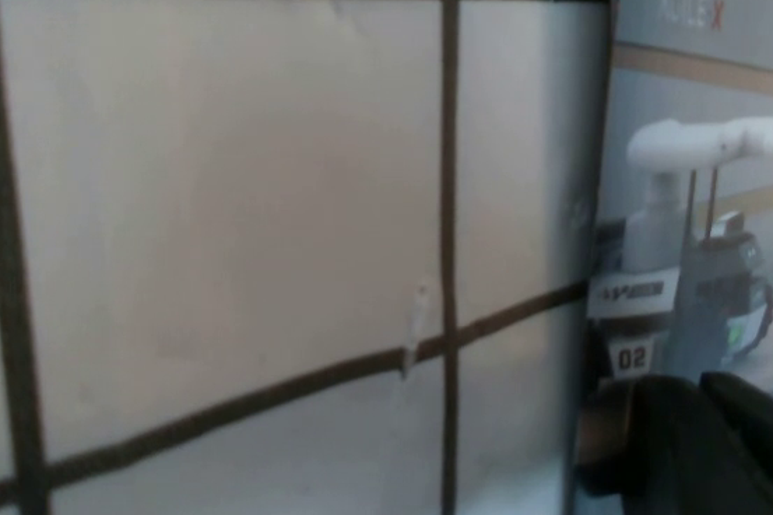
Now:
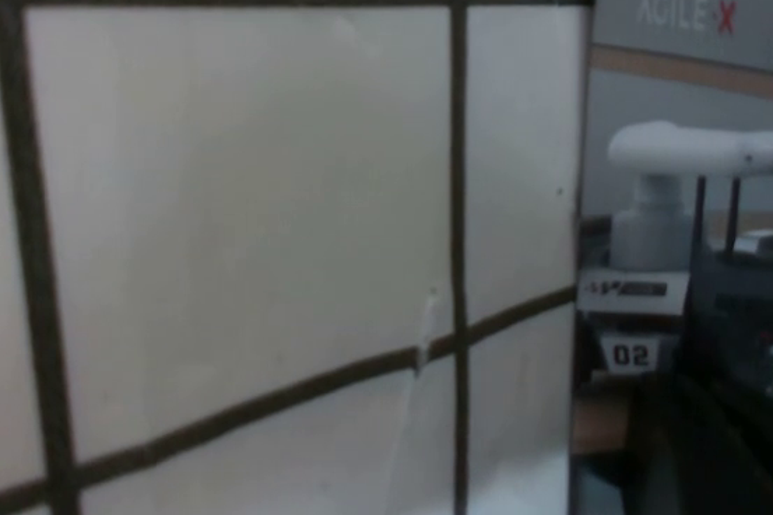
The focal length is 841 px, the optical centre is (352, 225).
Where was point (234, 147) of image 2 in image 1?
[244, 152]
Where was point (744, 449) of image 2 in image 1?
on the gripper
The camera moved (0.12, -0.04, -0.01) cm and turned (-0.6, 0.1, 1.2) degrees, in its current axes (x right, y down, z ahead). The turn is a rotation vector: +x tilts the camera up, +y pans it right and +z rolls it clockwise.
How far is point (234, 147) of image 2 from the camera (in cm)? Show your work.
Match in image 1: (244, 152)
Lens distortion: small
Corrected for the turn = (244, 152) rotated by (0.6, -0.1, -1.2) degrees = (241, 145)
Parallax in x = 241 - 234 = 7 px, too small to triangulate
Depth ≈ 12.8 cm
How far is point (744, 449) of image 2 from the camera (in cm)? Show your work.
Match in image 1: it moves with the camera, so can't triangulate
Depth ≈ 8.9 cm
